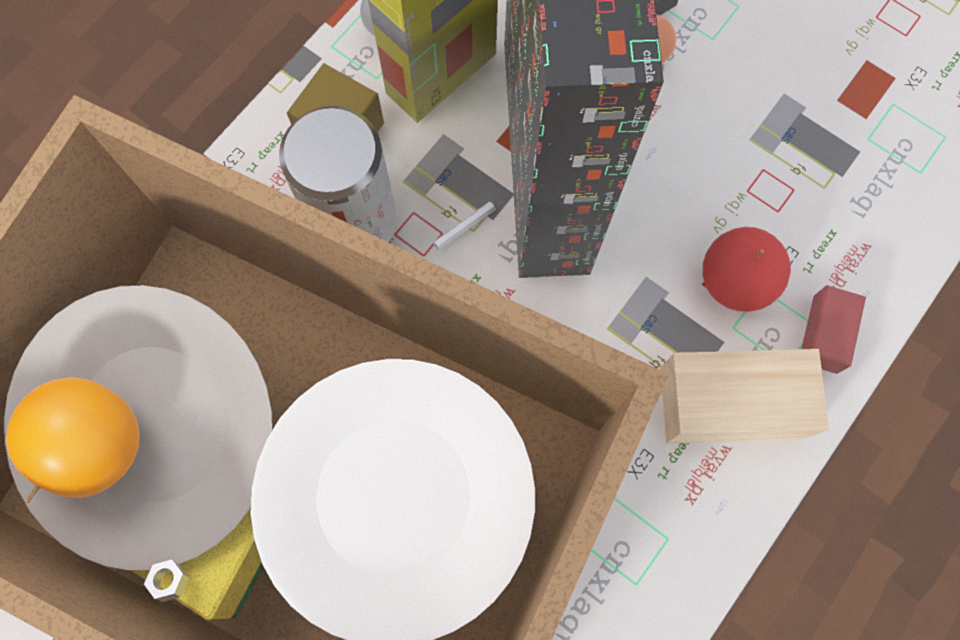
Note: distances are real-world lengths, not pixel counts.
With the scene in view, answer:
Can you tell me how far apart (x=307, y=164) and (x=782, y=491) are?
39.6cm

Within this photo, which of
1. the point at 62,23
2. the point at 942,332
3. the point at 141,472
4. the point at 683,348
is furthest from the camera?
the point at 62,23

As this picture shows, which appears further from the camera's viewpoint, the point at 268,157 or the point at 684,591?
the point at 268,157

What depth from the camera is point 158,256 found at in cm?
68.6

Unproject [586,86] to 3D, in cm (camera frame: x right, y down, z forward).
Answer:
(4.9, -10.7, 41.6)

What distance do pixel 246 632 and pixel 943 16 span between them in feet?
2.358

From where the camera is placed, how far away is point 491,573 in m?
0.506

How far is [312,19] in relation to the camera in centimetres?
154.9

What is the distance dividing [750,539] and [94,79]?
1332 mm

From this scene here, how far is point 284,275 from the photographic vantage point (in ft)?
2.187

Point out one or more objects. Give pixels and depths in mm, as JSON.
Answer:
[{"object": "box", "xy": [575, 121], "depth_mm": 449}, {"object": "can", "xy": [340, 168], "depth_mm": 576}]

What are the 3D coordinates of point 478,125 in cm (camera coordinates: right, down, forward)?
(-0.1, -15.3, 71.9)

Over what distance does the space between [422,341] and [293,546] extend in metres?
0.200

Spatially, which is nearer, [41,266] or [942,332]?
[41,266]

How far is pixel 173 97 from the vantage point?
1509 millimetres

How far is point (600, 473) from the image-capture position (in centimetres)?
47.8

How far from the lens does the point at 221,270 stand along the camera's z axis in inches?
26.90

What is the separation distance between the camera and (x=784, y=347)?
672 mm
